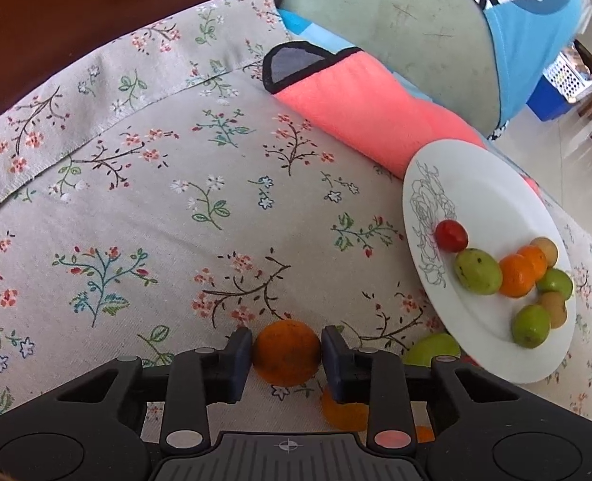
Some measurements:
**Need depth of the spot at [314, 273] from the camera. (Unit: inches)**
7.8 in

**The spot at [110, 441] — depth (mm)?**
54 mm

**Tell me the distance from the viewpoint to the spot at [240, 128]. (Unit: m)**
0.239 m

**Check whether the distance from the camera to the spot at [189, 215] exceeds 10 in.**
no

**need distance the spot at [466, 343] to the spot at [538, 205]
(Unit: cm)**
19.1 cm

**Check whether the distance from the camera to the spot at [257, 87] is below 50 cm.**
yes

